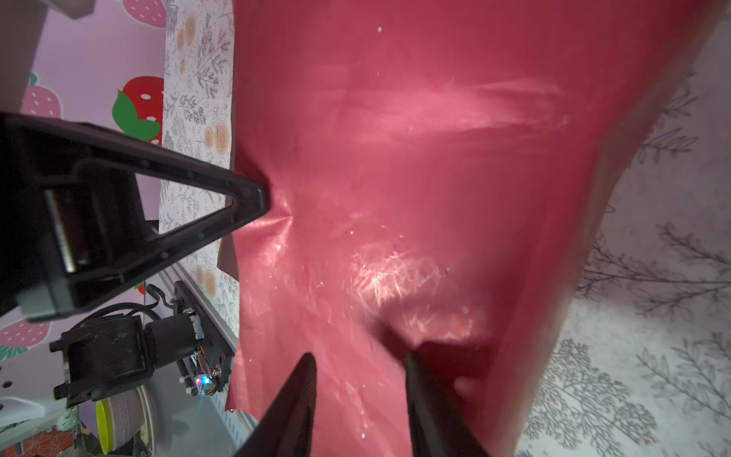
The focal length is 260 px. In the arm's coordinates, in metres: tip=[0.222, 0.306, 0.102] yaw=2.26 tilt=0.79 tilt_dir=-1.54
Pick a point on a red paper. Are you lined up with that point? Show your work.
Red paper: pixel (442, 129)
Going straight down, the gripper lands at: (393, 342)
Gap right in the picture ≈ 0.031 m
Gap up in the picture ≈ 0.077 m
Picture right, in the arm's axes = (cos(yaw), sin(yaw)) = (cos(2.26), sin(2.26)) = (-0.636, 0.772)
Picture up, in the arm's axes = (-sin(yaw), cos(yaw)) = (-0.772, -0.636)
Move = gap right × picture right + gap up × picture up = 0.031 × (-0.636, 0.772) + 0.077 × (-0.772, -0.636) = (-0.079, -0.025) m
New position = tip + move = (0.222, 0.306) + (-0.079, -0.025) = (0.143, 0.281) m
Distance to move = √((-0.079)² + (-0.025)²) = 0.083 m
Lined up (within 0.02 m)? 0.083 ≥ 0.02, so no
